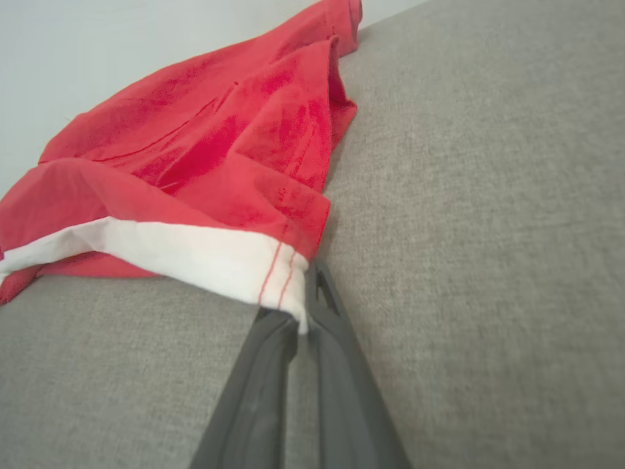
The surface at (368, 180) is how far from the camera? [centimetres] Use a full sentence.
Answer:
From where the picture was taken, the surface at (368, 180) is about 12.3 centimetres away.
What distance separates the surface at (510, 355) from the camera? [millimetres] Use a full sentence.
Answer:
The camera is separated from the surface at (510, 355) by 74 millimetres.
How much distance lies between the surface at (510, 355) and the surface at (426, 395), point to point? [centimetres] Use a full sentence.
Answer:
The segment joining the surface at (510, 355) and the surface at (426, 395) has a length of 2.2 centimetres.
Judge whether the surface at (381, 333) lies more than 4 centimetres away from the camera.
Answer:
Yep
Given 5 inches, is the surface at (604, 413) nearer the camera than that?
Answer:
Yep
